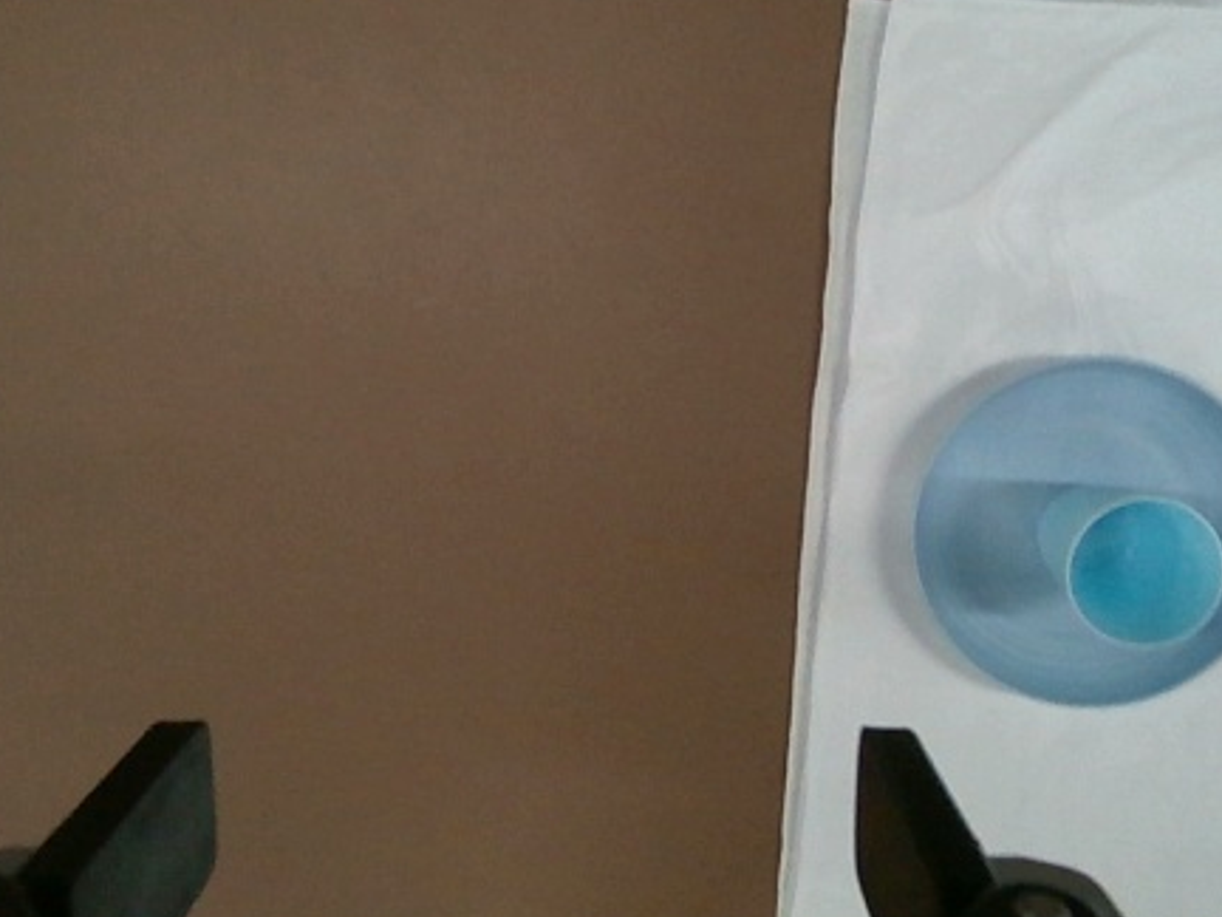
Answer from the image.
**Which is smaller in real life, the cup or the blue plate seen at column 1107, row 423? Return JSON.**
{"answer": "cup"}

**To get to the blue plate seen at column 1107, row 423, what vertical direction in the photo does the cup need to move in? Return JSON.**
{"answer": "up"}

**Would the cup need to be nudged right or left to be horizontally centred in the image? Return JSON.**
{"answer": "left"}

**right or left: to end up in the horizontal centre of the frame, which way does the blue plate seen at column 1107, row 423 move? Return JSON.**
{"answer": "left"}

